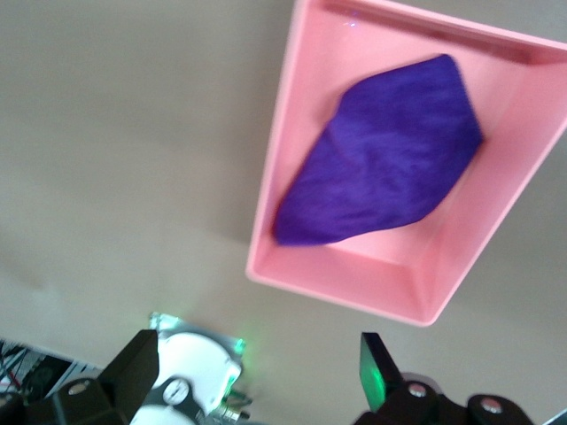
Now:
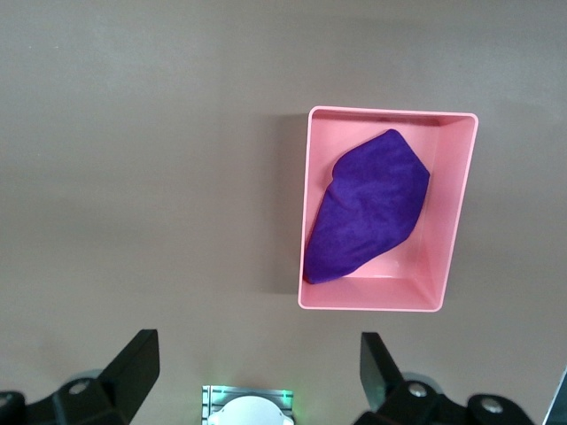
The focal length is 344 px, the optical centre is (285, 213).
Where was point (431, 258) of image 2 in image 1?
[444, 255]
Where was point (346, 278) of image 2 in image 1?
[327, 248]
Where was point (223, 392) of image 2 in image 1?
[173, 322]
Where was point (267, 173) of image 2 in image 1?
[246, 85]
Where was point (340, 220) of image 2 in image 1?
[334, 174]
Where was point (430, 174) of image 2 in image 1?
[484, 140]
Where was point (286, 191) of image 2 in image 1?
[269, 117]
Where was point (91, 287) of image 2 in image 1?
[28, 183]
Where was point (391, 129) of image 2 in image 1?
[445, 55]
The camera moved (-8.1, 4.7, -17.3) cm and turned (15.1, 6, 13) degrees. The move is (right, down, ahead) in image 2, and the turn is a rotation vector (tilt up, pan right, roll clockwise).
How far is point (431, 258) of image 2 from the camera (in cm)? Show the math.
Match in image 1: (444, 255)
Lens distortion: small
Without the rotation = (444, 255) rotated by (-15.1, -6, -13) degrees = (425, 313)
Shift in y = 313 − 258 = 55 px
Pixels from centre = 313 − 213 = 100 px
Depth = (focal length × move down − pixels from centre × move ahead) / shift = (344 × 4.7 − 100 × (-17.3)) / 55 = (1616.8 − (-1730)) / 55 = 3346.8 / 55 = 60.9 cm
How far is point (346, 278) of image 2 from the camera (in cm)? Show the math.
Match in image 1: (327, 248)
Lens distortion: small
Without the rotation = (327, 248) rotated by (-15.1, -6, -13) degrees = (310, 336)
Shift in y = 336 − 278 = 58 px
Pixels from centre = 336 − 213 = 123 px
Depth = (focal length × move down − pixels from centre × move ahead) / shift = (344 × 4.7 − 123 × (-17.3)) / 58 = (1616.8 − (-2127.9)) / 58 = 3744.7 / 58 = 64.6 cm
